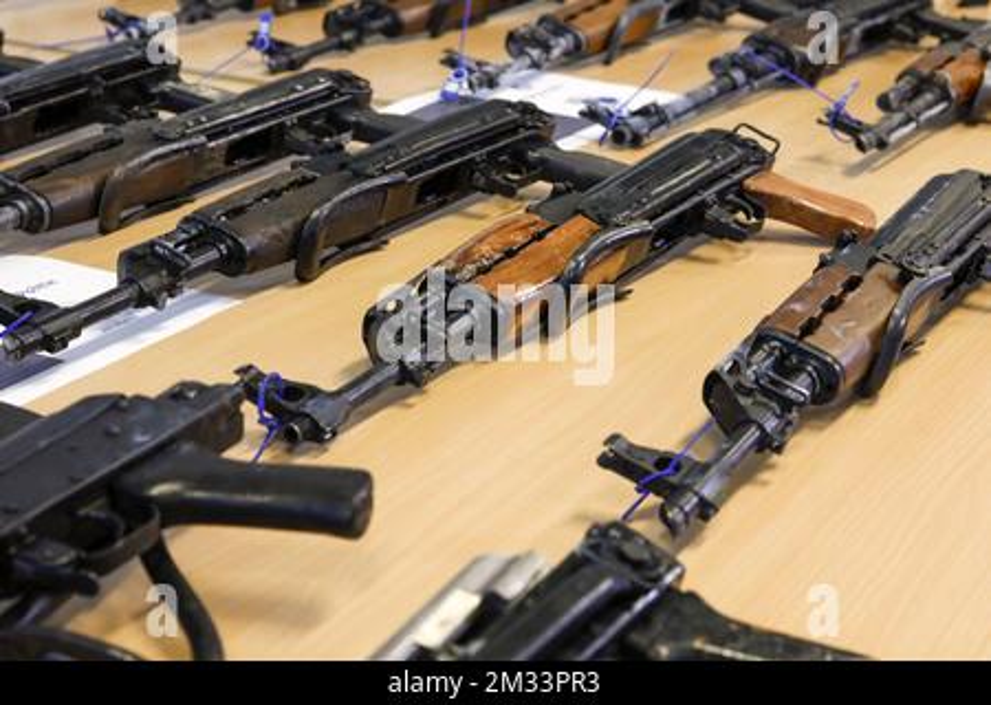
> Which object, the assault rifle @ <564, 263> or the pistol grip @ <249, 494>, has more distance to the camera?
I'd go with the assault rifle.
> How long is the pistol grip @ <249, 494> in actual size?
I'd say 4.8in.
